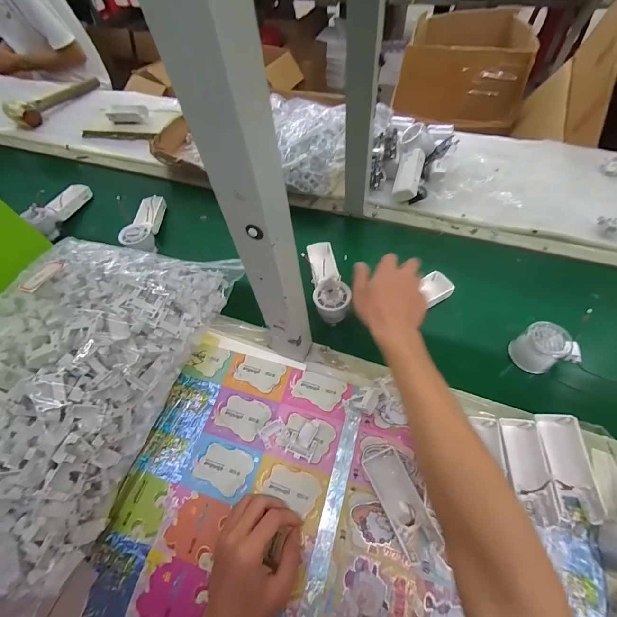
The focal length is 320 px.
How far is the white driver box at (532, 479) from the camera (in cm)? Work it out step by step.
Edge pixels: (517, 419), (543, 527)
Physical span ≈ 12.9 cm
Span in pixels = √((543 − 517)² + (527 − 419)²) = 111 px
Distance from the camera = focal length × physical span ÷ span in pixels = 320 × 12.9 ÷ 111 = 37.2 cm
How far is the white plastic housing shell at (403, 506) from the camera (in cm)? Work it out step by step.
Edge pixels: (373, 447), (431, 567)
Physical span ≈ 15.7 cm
Span in pixels = √((431 − 373)² + (567 − 447)²) = 133 px
Distance from the camera = focal length × physical span ÷ span in pixels = 320 × 15.7 ÷ 133 = 37.8 cm
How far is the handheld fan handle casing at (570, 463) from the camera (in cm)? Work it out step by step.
Edge pixels: (557, 414), (590, 523)
Physical span ≈ 13.3 cm
Span in pixels = √((590 − 557)² + (523 − 414)²) = 114 px
Distance from the camera = focal length × physical span ÷ span in pixels = 320 × 13.3 ÷ 114 = 37.3 cm
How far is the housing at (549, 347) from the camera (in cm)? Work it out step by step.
Edge pixels: (507, 347), (579, 348)
Physical span ≈ 10.3 cm
Span in pixels = √((579 − 507)² + (348 − 347)²) = 72 px
Distance from the camera = focal length × physical span ÷ span in pixels = 320 × 10.3 ÷ 72 = 45.8 cm
